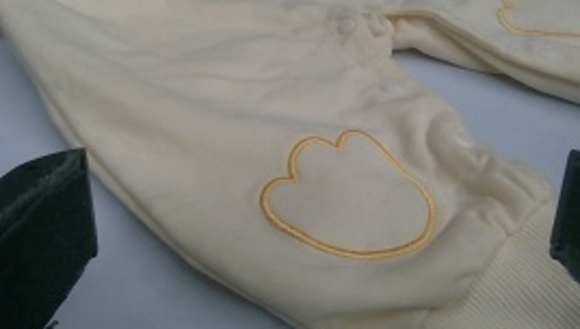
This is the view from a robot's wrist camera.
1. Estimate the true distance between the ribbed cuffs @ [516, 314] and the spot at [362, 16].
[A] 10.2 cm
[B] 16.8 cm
B
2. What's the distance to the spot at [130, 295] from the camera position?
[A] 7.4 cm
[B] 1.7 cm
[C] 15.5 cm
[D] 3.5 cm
C
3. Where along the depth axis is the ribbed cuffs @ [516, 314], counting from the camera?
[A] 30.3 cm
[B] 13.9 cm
B
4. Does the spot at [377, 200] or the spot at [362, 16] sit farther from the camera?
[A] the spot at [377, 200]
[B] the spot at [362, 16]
B
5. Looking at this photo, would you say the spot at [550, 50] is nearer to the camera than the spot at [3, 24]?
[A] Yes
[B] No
B
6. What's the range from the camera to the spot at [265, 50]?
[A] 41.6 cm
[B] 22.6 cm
B
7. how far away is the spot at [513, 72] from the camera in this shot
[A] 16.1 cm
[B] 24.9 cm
B
